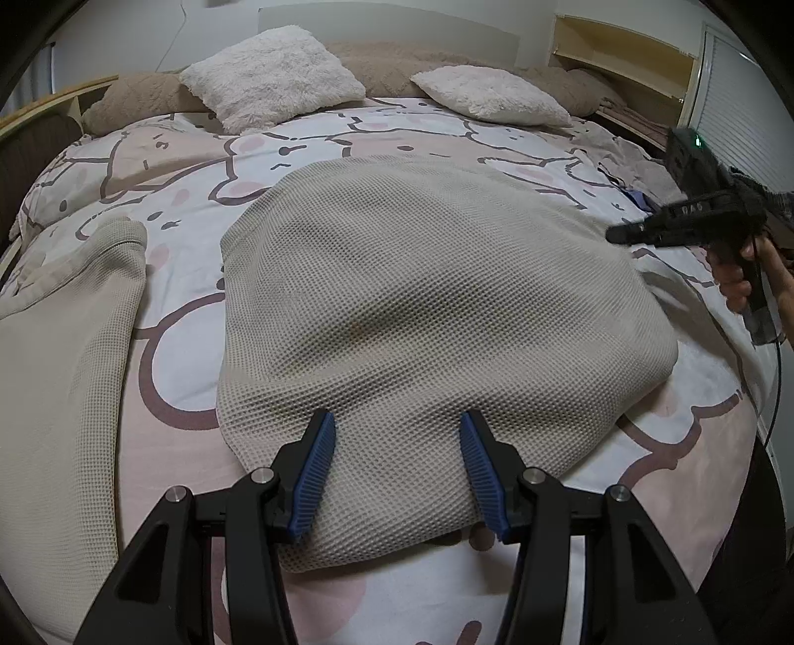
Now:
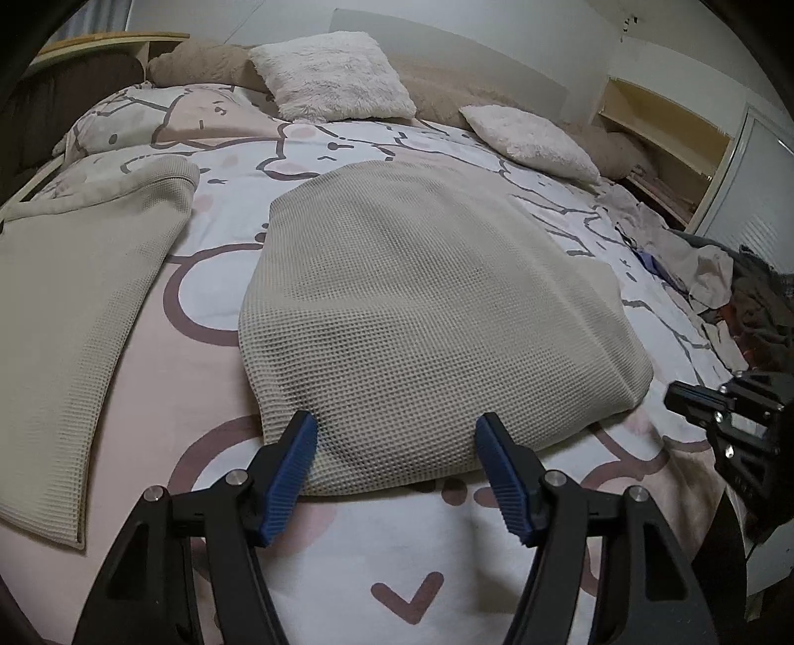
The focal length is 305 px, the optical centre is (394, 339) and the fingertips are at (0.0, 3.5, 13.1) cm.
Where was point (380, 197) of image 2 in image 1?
[334, 201]
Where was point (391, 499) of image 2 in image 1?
[417, 560]
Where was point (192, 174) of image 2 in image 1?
[137, 234]
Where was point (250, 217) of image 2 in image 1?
[208, 260]
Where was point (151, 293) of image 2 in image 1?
[127, 381]
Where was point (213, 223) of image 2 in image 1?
[172, 277]
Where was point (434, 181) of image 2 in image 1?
[389, 171]
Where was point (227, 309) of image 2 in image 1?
[201, 385]
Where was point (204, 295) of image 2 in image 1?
[177, 371]
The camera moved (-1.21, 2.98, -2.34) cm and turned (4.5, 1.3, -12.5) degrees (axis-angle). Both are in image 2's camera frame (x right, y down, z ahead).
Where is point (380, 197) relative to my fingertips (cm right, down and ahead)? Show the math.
Same point in image 1: (334, 201)
Lens distortion: too large to triangulate
Depth ≈ 19.2 cm
Right of the camera ≈ -0.9 cm
Down from the camera ≈ -9.8 cm
Offset = (right, down, depth) − fingertips = (-0.9, -9.8, 19.2) − (0.0, 3.5, 13.1) = (-0.9, -13.3, 6.1) cm
If I closed now, would that point be between the fingertips? no
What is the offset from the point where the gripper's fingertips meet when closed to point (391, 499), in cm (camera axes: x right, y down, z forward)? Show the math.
Same point in image 1: (417, 560)
Lens distortion: too large to triangulate
Depth ≈ 11.4 cm
Right of the camera ≈ -0.1 cm
Down from the camera ≈ 6.6 cm
Offset = (right, down, depth) − fingertips = (-0.1, 6.6, 11.4) − (0.0, 3.5, 13.1) = (-0.1, 3.1, -1.7) cm
If I closed now, would that point be between the fingertips? no
